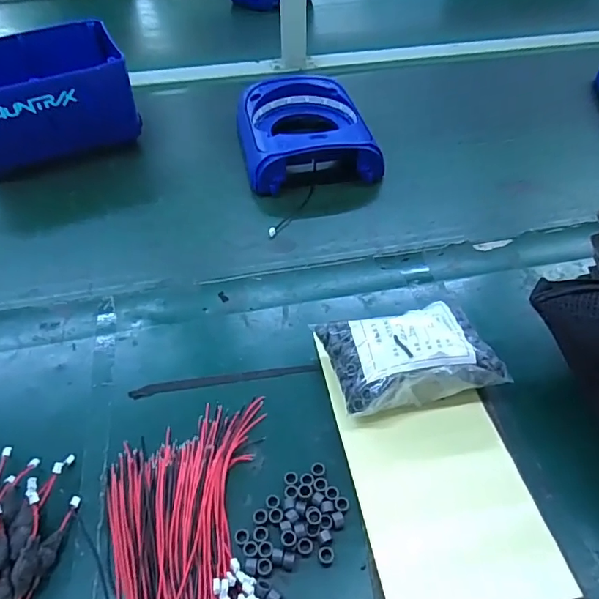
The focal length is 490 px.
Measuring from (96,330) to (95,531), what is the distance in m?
0.190

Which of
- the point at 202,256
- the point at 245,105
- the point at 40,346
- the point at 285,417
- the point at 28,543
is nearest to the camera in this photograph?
the point at 28,543

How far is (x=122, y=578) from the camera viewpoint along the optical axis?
0.315 m

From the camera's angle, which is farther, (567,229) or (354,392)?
(567,229)

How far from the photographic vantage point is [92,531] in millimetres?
337

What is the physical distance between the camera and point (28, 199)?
1.970 feet

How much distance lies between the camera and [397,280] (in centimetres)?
50.3

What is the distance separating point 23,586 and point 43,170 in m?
0.515

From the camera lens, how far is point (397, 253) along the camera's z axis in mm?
530

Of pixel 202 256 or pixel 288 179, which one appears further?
pixel 288 179

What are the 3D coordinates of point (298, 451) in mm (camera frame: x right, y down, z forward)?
(-1, 117, 376)

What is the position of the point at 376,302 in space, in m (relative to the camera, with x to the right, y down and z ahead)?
(0.076, 0.003, 0.485)

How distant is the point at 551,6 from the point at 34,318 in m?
1.462

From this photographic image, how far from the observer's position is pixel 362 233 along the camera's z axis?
1.847 feet

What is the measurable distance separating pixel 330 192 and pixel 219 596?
0.457m

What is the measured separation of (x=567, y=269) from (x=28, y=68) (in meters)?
0.701

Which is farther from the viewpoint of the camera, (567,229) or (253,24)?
(253,24)

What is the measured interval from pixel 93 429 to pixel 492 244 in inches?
17.23

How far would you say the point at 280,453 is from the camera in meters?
0.375

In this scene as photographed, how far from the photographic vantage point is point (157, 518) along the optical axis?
33.2 cm

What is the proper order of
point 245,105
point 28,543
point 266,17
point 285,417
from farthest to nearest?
point 266,17, point 245,105, point 285,417, point 28,543

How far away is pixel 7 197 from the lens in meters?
0.604

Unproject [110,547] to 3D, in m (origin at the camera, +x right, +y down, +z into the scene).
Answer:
(-0.127, 0.167, 0.331)
